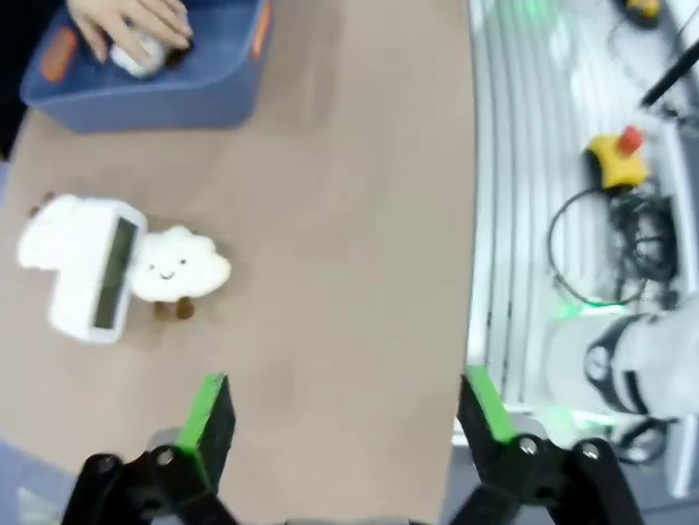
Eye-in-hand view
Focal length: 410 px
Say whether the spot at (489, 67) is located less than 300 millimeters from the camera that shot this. No.
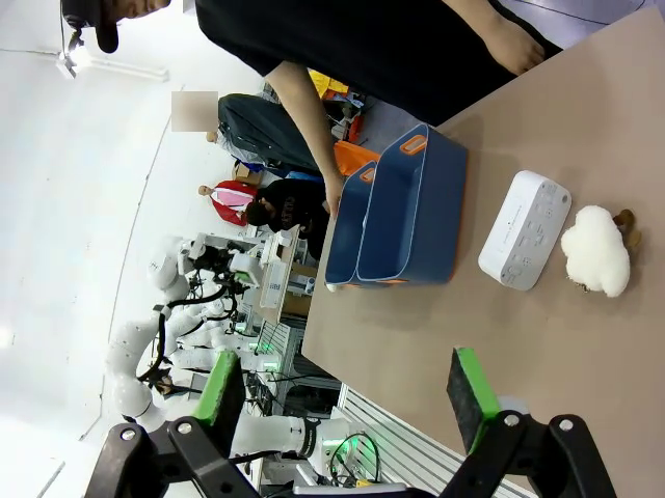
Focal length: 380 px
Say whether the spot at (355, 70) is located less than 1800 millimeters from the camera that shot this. Yes.
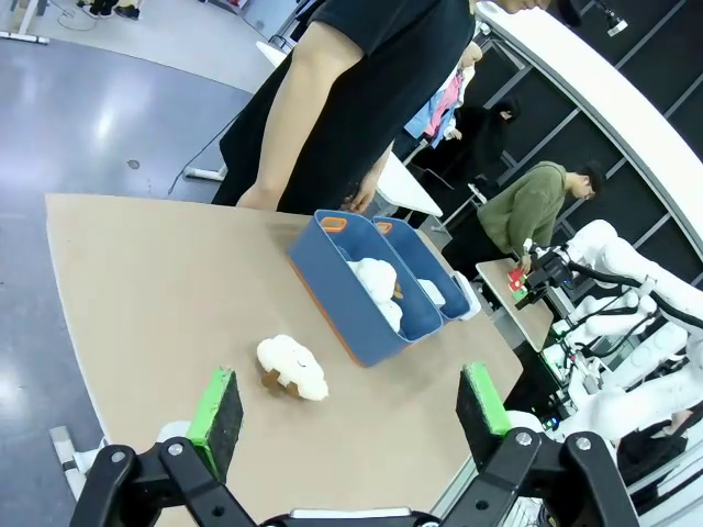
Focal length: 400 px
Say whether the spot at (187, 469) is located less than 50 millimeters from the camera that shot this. No.
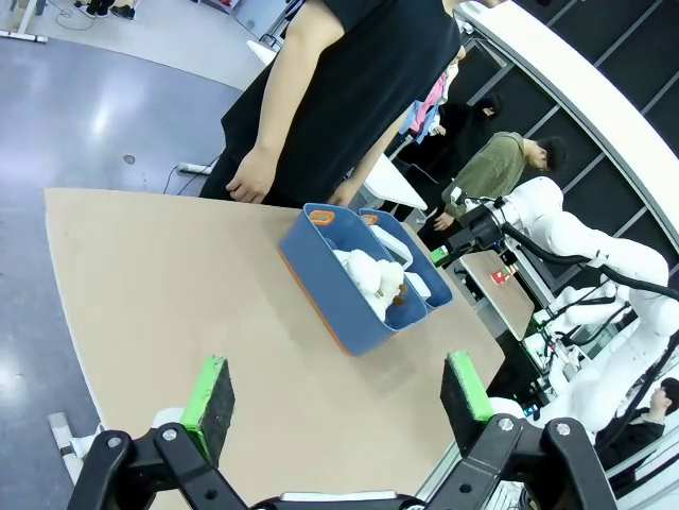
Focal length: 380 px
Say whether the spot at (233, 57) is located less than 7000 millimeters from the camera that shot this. Yes.
